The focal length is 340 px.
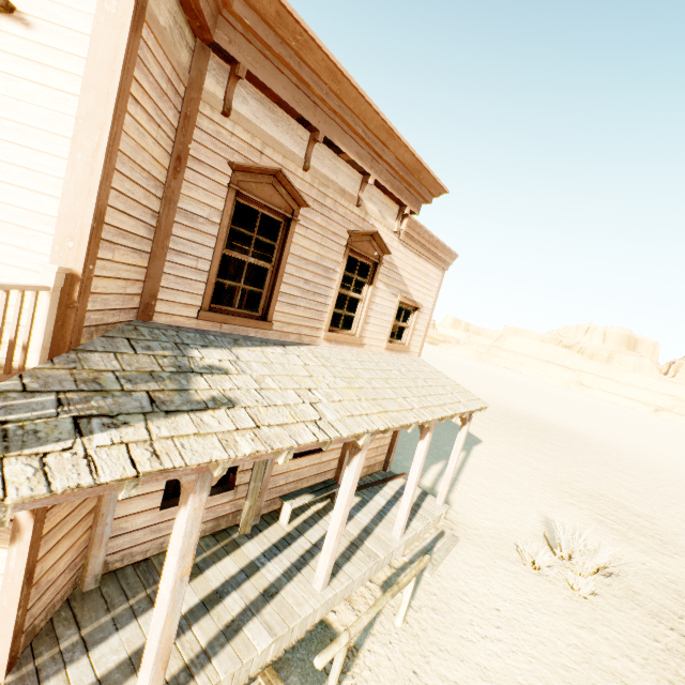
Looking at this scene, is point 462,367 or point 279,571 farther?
point 462,367

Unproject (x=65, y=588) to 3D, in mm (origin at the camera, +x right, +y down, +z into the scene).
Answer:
(-3335, 2961, 4129)

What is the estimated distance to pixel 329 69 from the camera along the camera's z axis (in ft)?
15.1

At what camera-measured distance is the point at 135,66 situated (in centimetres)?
296

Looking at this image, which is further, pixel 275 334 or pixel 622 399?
pixel 622 399

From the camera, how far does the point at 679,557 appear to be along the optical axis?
1088 centimetres

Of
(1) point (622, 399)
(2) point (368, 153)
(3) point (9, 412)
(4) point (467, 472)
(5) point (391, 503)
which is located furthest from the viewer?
(1) point (622, 399)

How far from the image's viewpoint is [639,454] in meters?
26.4

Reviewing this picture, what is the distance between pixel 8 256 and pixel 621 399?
329 ft

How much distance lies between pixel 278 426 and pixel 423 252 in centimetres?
650

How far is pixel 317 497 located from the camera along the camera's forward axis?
7117mm

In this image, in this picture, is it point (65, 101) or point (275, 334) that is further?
point (275, 334)

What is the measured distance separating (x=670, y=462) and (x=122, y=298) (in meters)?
37.0

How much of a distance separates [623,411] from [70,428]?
83.1 meters

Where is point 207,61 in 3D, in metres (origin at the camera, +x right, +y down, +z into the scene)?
(-1.55, -3.21, 3.91)

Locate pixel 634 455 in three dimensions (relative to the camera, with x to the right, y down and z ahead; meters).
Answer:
(21.60, 8.36, 25.36)

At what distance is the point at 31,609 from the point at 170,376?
9.33 feet

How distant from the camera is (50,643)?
372 cm

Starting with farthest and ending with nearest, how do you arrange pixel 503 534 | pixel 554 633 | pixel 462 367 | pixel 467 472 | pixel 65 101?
1. pixel 462 367
2. pixel 467 472
3. pixel 503 534
4. pixel 554 633
5. pixel 65 101

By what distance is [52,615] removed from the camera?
4.00 metres

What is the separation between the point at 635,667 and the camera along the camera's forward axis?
6109mm

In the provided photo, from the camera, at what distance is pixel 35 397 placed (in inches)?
95.4

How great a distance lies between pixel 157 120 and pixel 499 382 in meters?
57.8
